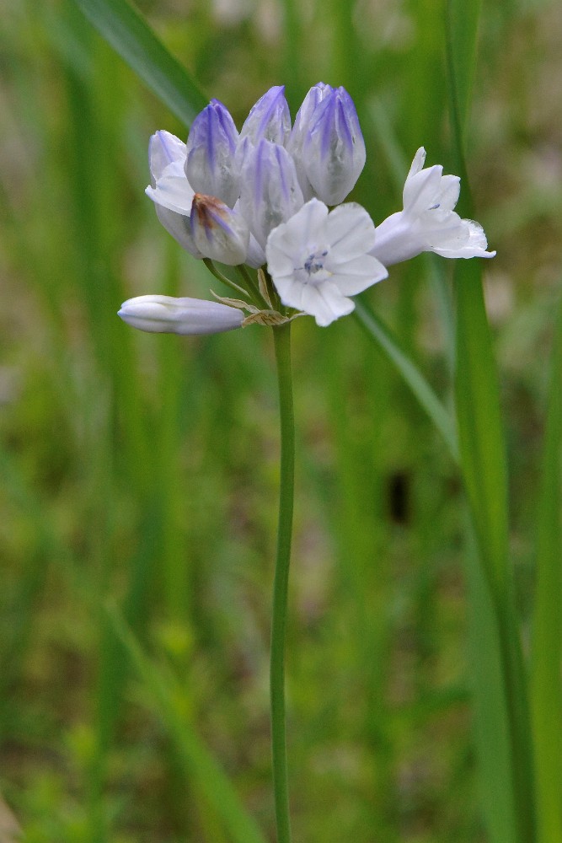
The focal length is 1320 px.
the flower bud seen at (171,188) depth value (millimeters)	222
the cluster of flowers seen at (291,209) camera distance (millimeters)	214
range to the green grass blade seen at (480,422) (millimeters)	234
